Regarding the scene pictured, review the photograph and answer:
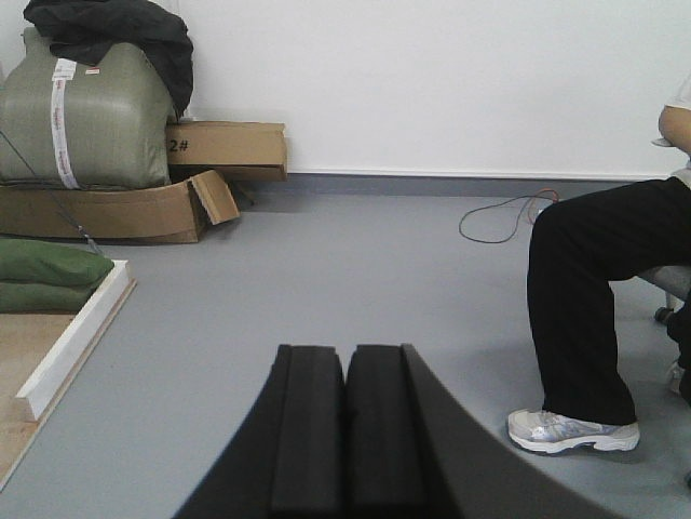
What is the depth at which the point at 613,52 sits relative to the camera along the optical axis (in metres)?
2.26

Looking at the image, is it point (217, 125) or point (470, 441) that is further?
point (217, 125)

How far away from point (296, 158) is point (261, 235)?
1.671ft

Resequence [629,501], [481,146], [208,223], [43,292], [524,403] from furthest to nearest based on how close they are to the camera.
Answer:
[481,146]
[208,223]
[43,292]
[524,403]
[629,501]

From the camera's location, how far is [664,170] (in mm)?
2502

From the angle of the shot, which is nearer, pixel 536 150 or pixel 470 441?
pixel 470 441

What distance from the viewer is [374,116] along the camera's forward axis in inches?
95.28

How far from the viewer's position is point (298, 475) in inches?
3.20

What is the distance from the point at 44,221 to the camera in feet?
6.73

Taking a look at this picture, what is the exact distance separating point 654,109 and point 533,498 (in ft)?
8.96

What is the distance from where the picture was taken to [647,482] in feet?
3.84

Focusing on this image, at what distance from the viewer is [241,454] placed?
0.293 feet

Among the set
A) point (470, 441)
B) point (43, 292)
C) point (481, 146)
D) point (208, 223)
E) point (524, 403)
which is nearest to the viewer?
point (470, 441)

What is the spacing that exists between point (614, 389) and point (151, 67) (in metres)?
1.90

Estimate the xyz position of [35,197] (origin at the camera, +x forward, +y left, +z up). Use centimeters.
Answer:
(198.4, 113.4, 16.6)

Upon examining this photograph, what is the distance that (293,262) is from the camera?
200.3cm

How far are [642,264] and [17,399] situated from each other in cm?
143.4

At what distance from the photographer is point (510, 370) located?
1490 millimetres

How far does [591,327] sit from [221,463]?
124.1cm

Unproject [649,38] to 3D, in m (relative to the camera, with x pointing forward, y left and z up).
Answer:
(2.229, -1.267, 0.846)

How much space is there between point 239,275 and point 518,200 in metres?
1.42

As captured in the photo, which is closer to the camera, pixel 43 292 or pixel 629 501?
pixel 629 501

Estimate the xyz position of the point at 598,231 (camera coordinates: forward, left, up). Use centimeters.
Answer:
(116.4, -55.2, 2.3)
